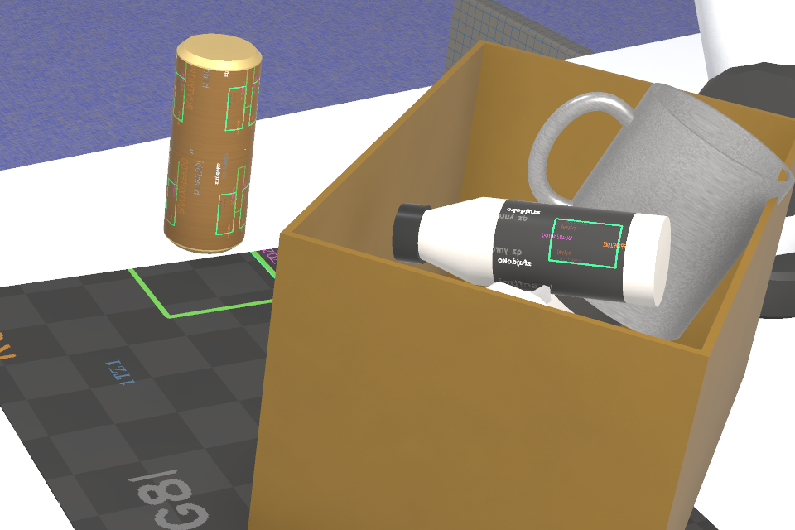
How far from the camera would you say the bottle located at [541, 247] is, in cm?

84.8 cm.

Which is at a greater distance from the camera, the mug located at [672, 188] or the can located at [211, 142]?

The can.

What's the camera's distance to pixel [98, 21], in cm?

333.2 cm.

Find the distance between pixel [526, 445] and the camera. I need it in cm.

79.5 cm.

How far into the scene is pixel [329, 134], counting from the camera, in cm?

131.9 cm.

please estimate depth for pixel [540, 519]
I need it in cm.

80.9 cm.

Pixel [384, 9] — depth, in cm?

359.3 cm.

